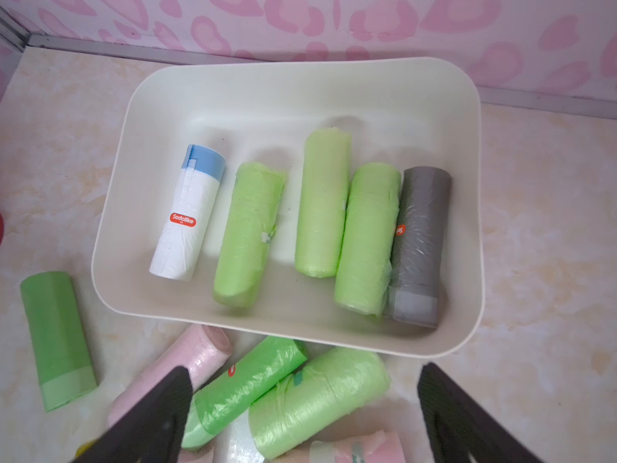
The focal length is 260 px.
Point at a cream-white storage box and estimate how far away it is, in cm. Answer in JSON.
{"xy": [120, 201], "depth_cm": 28.9}
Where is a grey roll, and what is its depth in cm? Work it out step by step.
Pixel: (420, 240)
Edge pixels: (410, 323), (430, 166)
Span in pixels = √((430 − 410)² + (323 − 166)²) = 158 px
Real span ≈ 14.5 cm
Distance = focal length × real span ÷ span in pixels = 260 × 14.5 ÷ 158 = 23.9 cm
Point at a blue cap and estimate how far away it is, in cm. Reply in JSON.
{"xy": [206, 161], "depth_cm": 30.0}
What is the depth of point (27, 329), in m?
0.35
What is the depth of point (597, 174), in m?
0.28
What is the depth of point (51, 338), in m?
0.29
